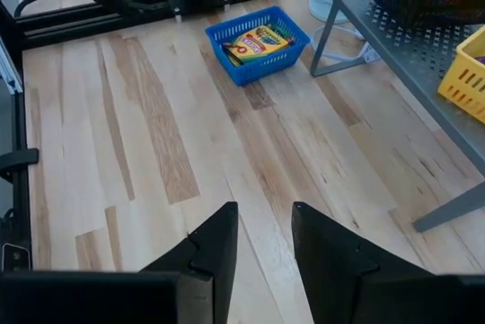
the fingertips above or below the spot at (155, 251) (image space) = above
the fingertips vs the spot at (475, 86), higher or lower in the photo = lower
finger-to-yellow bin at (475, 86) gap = 29.4 cm
